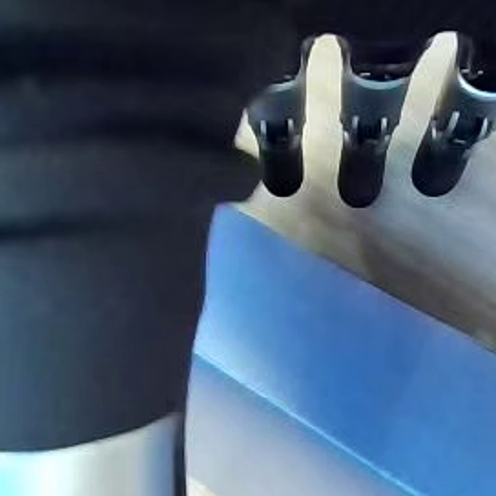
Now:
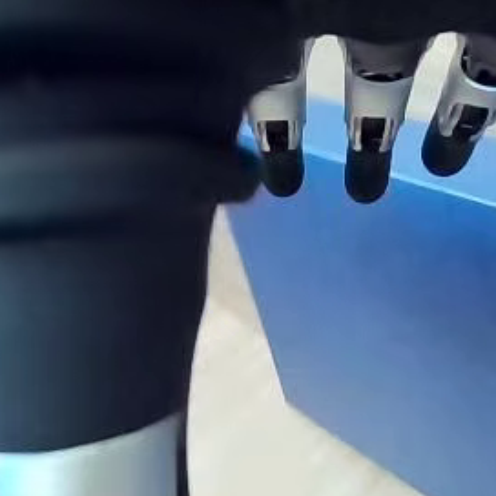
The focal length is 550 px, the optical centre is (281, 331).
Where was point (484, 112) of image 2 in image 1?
on the gripper
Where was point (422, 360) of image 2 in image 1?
hidden
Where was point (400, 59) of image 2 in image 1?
on the gripper
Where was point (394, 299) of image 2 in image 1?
hidden
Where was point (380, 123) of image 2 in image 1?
on the gripper
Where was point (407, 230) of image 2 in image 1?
hidden
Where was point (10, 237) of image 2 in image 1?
on the gripper
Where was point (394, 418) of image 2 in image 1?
hidden
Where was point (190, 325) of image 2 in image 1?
on the gripper
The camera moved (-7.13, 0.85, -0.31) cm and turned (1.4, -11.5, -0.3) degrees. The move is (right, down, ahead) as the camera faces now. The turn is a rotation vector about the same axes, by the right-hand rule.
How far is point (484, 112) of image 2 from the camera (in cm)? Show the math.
Match in image 1: it moves with the camera, so can't triangulate
Depth by eye ~ 13.3 cm
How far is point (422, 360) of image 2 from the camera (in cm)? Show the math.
Match in image 1: hidden, so can't triangulate
Depth by eye ~ 24.3 cm
